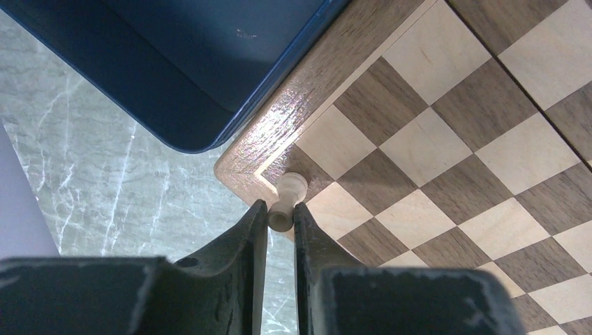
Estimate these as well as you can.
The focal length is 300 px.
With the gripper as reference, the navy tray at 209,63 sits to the left.
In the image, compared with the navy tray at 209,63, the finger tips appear lower.
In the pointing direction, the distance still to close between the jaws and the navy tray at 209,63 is 0.073 m.
